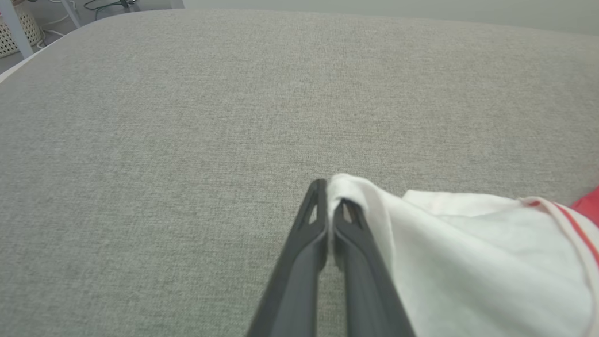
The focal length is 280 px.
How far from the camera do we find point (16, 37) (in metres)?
0.828

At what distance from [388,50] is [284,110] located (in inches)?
5.29

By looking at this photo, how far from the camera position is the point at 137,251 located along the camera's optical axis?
15.0 cm

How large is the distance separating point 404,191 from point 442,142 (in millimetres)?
52

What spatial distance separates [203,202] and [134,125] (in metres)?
0.093

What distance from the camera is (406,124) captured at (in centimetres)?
19.8

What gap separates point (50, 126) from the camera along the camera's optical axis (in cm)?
21.6

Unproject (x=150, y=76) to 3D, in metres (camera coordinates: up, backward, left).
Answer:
(0.080, -0.250, 0.129)

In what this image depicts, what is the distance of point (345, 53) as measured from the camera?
0.868 ft

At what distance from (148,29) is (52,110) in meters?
0.148

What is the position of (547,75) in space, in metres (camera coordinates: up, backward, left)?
(0.087, -0.239, -0.231)

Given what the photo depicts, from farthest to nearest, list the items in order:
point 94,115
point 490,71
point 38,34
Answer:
point 38,34 → point 490,71 → point 94,115

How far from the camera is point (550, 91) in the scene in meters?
0.222

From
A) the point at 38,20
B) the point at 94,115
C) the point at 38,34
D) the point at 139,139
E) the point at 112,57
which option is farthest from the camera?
the point at 38,20

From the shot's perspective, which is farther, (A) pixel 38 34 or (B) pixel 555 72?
(A) pixel 38 34

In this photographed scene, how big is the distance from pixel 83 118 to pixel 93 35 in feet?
0.559

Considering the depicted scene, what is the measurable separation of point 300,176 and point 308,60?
0.439ft

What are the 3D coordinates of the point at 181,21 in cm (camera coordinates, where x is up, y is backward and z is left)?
(17.3, -33.5, 13.9)

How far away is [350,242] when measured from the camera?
0.075 meters

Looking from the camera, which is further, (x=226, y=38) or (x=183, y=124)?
(x=226, y=38)

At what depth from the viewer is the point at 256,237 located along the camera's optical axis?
0.152 metres

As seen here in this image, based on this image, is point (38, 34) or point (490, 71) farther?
point (38, 34)

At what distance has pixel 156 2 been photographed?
4.458ft
